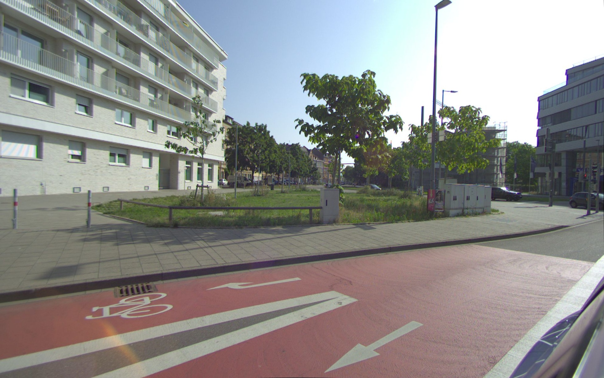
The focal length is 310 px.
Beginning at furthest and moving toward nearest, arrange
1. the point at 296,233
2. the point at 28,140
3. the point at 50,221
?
1. the point at 28,140
2. the point at 50,221
3. the point at 296,233

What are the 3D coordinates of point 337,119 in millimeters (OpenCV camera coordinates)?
(1440, -2300, 11289)

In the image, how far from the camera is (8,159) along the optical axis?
1710 cm

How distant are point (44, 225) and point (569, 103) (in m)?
77.0

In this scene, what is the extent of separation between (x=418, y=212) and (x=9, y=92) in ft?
70.1

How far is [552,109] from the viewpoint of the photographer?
6217cm

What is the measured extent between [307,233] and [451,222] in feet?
20.2

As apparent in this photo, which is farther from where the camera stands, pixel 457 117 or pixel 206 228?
pixel 457 117

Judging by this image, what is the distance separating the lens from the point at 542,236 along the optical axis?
987cm

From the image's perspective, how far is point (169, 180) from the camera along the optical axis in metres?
33.8

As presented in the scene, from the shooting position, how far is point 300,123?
1357 cm

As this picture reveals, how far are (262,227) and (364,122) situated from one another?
18.2 feet

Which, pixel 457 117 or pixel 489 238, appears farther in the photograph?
pixel 457 117

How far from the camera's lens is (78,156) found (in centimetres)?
2177

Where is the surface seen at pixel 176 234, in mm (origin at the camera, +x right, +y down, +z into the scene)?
(-2963, 1156, 7628)

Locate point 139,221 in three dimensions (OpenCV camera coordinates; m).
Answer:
(-4.67, 1.03, 9.20)

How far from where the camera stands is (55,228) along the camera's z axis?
7762 millimetres

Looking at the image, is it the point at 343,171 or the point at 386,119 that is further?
the point at 343,171

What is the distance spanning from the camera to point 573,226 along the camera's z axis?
40.8 feet

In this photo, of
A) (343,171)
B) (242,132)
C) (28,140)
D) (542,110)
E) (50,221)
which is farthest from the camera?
(542,110)

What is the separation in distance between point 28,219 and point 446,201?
1523 cm

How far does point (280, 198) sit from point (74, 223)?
1556 centimetres

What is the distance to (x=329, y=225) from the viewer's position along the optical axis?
32.0 ft
